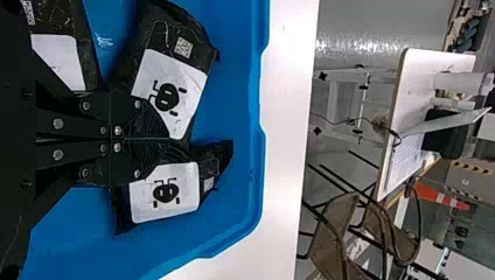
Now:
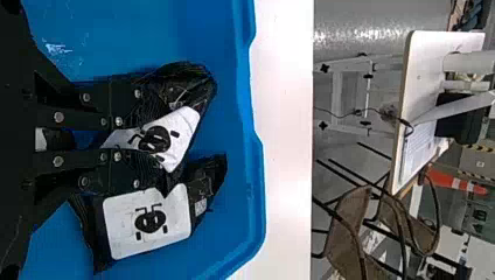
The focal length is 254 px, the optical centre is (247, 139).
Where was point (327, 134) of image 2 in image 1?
[321, 140]
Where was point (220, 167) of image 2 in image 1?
[226, 152]
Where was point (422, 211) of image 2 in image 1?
[406, 223]
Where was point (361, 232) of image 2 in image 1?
[346, 238]
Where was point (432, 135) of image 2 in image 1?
[419, 148]
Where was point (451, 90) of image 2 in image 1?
[439, 107]
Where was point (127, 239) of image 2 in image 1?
[146, 206]
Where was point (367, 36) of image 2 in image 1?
[365, 49]
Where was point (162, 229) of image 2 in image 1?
[175, 200]
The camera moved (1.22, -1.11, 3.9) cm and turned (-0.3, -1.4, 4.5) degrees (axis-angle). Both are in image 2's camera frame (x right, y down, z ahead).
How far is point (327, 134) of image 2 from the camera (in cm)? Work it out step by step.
In image 1: (321, 140)
Lens distortion: small
With the camera's turn undone = (321, 140) rotated by (0.3, 1.4, -4.5) degrees = (328, 133)
Disparity in x = 328 − 327 = 1 px, too small to triangulate
Estimated depth ≈ 200.0 cm
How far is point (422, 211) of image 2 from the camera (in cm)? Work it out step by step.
In image 1: (406, 223)
Lens distortion: small
With the camera's turn undone = (406, 223) rotated by (0.3, 1.4, -4.5) degrees = (421, 210)
Disparity in x = 421 − 422 = -1 px, too small to triangulate
Estimated depth ≈ 479.8 cm
